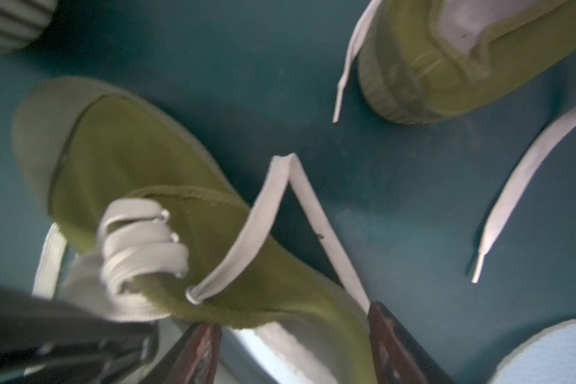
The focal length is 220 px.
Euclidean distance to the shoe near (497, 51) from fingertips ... 14.4 cm.
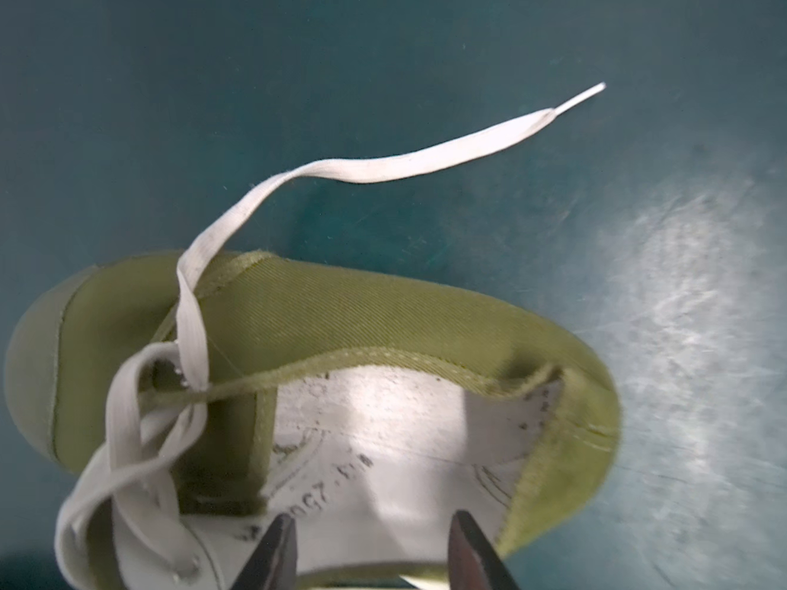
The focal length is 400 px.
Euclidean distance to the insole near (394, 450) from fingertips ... 5.9 cm.
